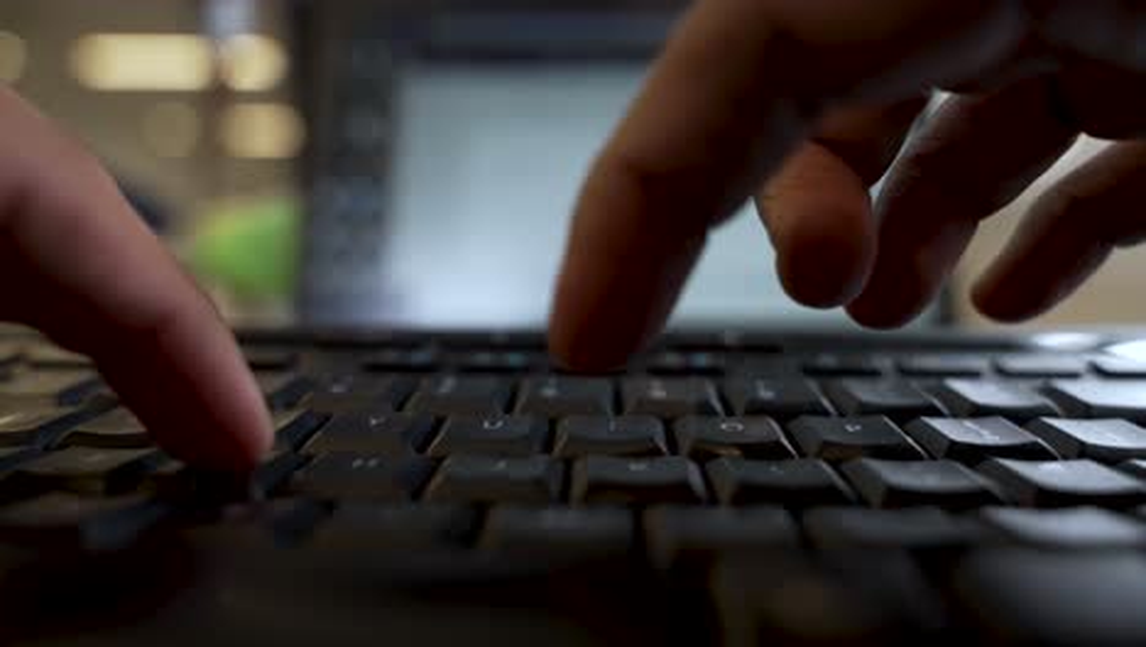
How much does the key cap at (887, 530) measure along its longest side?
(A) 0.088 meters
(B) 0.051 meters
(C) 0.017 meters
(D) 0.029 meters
(C)
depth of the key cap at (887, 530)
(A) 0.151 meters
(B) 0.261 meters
(A)
